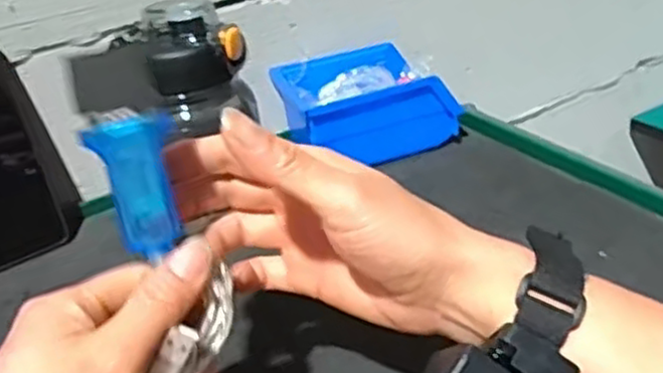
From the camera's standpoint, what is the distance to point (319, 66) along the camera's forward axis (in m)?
0.669

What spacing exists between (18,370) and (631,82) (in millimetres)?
854

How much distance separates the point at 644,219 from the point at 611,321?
23.2 centimetres

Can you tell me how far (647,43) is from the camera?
91.9 centimetres

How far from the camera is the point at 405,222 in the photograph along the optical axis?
0.304 m

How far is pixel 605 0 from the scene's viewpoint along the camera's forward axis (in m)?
0.854

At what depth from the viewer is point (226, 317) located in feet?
1.032

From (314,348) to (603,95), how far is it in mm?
643

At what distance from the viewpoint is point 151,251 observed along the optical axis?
31.8 centimetres

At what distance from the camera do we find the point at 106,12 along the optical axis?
0.578m

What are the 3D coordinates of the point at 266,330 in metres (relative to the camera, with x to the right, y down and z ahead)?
(-0.040, 0.088, 0.463)

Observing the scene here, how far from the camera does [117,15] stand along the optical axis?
58.3 centimetres

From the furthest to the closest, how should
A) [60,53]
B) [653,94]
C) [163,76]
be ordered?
[653,94], [60,53], [163,76]

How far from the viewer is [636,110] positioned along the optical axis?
94.5cm

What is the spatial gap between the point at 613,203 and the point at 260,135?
33.4 cm

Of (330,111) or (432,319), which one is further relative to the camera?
(330,111)

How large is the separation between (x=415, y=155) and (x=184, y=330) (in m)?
0.372

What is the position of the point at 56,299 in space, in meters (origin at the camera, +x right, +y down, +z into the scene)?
(-0.105, 0.043, 0.294)

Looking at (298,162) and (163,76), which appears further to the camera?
(163,76)

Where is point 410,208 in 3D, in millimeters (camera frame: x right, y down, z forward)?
(33, 9, 310)

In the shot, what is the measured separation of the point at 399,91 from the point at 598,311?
33.4cm

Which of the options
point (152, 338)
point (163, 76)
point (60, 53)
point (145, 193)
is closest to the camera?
point (152, 338)

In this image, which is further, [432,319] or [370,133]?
[370,133]
